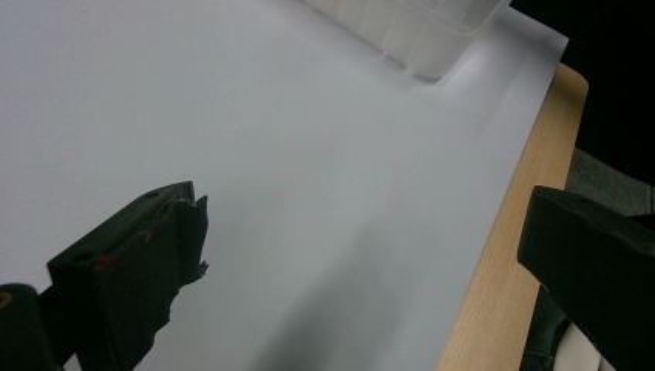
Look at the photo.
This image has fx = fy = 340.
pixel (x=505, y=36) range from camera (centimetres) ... 38.8
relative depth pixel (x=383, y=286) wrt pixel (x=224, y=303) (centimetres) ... 2.4
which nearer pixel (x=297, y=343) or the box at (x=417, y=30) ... pixel (x=297, y=343)
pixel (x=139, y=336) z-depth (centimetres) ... 7.0
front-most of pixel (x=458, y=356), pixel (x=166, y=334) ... pixel (x=166, y=334)
